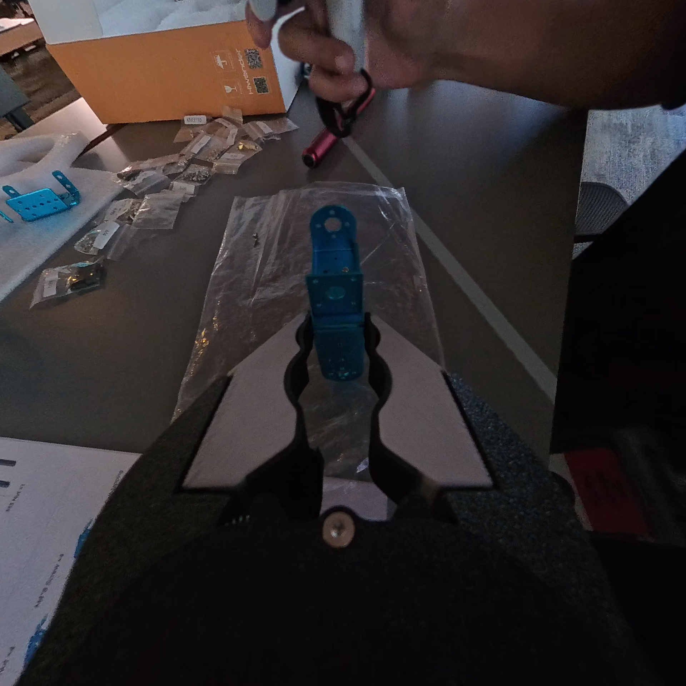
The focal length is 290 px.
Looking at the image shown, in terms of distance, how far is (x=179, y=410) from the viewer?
0.617ft

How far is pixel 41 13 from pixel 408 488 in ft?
1.991

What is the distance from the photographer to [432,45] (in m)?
0.229

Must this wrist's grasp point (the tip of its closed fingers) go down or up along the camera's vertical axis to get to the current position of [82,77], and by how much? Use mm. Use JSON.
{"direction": "up", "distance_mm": 332}

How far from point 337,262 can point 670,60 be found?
35.8cm

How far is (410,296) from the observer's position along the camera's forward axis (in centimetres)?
21.5

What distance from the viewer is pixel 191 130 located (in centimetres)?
38.3

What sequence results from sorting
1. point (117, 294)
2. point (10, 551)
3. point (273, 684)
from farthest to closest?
point (117, 294) > point (10, 551) > point (273, 684)

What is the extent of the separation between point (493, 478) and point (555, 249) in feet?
0.752

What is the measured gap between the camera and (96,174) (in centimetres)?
34.5

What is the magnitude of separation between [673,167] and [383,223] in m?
0.230

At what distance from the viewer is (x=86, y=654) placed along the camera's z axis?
39mm

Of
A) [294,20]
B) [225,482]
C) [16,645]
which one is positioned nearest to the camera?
[225,482]

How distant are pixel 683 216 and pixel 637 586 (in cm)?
15.2

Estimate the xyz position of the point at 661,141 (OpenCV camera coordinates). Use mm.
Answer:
(1573, -996, 1422)

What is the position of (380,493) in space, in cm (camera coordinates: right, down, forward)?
(2.0, 8.0, 15.3)

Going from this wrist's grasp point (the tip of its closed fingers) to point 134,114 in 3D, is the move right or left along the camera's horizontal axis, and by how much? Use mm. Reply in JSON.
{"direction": "left", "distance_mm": 294}

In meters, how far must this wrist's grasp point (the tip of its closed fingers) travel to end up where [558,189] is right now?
0.250

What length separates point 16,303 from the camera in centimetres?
25.4

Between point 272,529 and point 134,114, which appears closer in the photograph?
point 272,529

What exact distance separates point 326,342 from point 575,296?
0.256 m

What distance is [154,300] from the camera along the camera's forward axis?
239 mm

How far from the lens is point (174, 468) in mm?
66

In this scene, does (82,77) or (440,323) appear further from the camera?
(82,77)

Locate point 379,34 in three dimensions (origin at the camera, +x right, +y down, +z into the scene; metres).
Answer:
(0.027, -0.226, 0.210)

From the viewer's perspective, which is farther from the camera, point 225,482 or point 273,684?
point 225,482

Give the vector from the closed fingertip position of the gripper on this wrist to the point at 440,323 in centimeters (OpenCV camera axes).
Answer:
(6.8, 0.1, 4.8)
